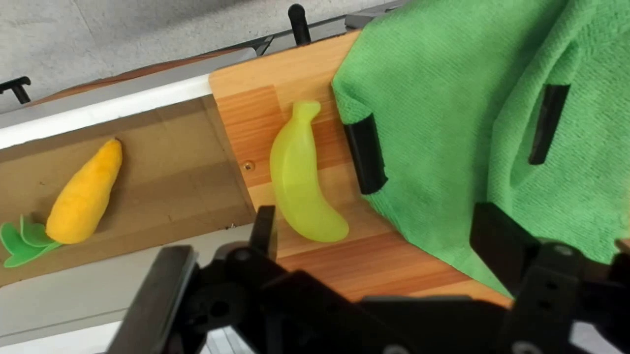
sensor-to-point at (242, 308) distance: 5 inches
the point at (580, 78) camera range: 7 inches
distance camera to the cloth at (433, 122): 9 inches
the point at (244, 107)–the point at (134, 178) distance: 7 inches
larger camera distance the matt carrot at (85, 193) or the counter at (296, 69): the matt carrot
